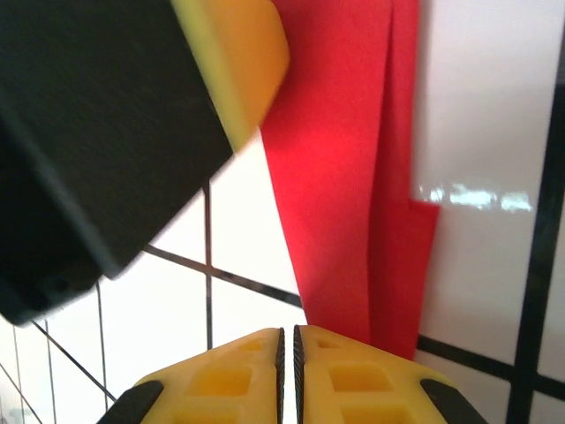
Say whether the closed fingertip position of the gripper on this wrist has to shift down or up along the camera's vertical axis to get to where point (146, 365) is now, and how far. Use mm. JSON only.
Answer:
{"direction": "down", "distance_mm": 41}

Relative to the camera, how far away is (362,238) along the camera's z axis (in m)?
0.09

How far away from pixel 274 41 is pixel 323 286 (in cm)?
6.4

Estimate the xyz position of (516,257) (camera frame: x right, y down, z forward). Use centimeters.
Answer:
(4.7, 0.8, 6.9)

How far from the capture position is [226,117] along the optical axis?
6.7cm

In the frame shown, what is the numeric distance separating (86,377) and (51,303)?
0.20 meters

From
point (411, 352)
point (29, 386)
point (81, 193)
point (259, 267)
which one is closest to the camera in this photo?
point (81, 193)

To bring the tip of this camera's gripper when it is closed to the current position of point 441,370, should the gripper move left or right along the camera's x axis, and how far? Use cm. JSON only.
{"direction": "right", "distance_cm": 3.6}

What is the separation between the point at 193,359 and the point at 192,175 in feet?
0.12

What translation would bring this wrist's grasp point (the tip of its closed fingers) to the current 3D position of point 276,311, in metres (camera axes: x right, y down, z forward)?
(-0.004, -0.003, 0.020)

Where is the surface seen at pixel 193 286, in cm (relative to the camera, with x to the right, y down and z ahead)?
(-3.6, 2.8, 14.0)

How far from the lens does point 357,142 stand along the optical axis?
0.09m

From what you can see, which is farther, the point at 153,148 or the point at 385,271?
the point at 385,271

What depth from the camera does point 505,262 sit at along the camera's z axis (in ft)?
0.23

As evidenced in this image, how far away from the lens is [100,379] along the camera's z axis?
21.5cm

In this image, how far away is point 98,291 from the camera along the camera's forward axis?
7.94 inches

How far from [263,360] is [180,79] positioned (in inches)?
2.20

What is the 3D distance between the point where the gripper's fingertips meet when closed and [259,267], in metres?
0.03

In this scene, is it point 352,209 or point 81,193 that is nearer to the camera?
point 81,193

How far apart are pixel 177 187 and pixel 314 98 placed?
0.145 ft

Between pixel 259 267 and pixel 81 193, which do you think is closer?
pixel 81 193

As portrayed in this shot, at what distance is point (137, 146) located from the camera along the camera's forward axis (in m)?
0.06

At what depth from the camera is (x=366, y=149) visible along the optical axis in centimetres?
8.4

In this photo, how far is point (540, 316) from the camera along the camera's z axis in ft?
0.22

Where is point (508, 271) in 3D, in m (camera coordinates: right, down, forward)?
(0.046, 0.011, 0.071)

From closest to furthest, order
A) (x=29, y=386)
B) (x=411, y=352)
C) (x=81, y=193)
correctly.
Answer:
(x=81, y=193)
(x=411, y=352)
(x=29, y=386)
